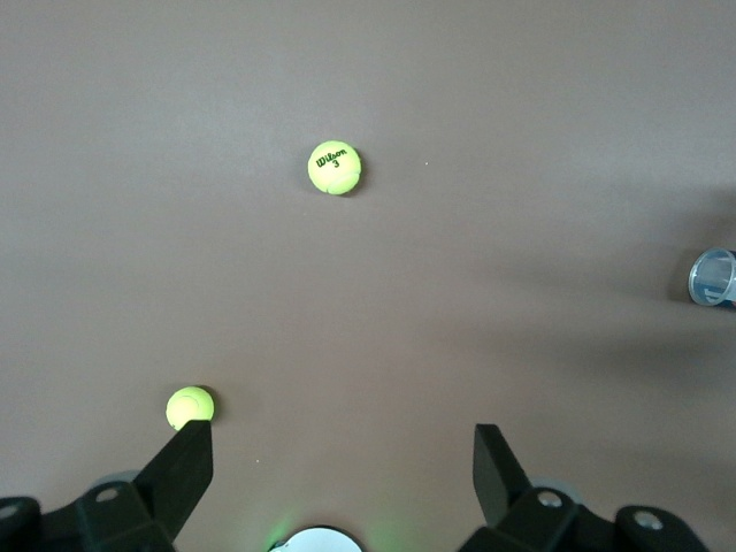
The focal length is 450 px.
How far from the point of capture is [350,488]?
720 mm

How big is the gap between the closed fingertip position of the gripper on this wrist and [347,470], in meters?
0.602

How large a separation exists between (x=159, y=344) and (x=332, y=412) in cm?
29.3

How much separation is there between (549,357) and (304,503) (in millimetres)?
458

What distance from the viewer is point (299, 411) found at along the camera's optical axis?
27.60 inches

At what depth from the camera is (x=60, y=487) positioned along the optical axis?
0.764m

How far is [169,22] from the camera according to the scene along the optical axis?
0.604 metres

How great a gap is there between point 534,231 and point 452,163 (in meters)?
0.148

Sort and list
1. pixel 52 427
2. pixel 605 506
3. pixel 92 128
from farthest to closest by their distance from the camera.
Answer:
pixel 52 427 → pixel 605 506 → pixel 92 128

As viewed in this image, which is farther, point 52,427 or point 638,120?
point 52,427

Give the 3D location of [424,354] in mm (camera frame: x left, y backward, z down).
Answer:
(-80, -667, 110)

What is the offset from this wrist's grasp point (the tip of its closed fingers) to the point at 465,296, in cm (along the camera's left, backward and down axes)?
(-14.6, -48.2, -4.0)

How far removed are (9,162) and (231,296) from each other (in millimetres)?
384

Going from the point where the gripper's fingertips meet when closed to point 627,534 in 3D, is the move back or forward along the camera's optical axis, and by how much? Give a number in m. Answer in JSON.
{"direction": "back", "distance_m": 0.070}

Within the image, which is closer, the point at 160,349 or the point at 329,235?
the point at 329,235

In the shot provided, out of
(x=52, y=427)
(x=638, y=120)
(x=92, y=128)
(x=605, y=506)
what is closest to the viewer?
(x=638, y=120)

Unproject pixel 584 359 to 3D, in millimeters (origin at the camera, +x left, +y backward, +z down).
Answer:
(-312, -650, 115)

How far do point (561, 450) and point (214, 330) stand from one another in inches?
22.23

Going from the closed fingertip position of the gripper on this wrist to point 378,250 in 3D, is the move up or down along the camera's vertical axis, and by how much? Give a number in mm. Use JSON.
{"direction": "up", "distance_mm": 107}

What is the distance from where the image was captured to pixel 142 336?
697 millimetres

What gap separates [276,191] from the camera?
638 millimetres

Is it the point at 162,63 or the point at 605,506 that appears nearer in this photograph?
the point at 162,63

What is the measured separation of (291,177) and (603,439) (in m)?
0.607

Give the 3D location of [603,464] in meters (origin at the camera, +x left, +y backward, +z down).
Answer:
(-0.356, -0.678, 0.281)

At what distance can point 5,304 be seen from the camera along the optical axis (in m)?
0.704

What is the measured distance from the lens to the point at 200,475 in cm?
14.5

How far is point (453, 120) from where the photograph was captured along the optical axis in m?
0.601
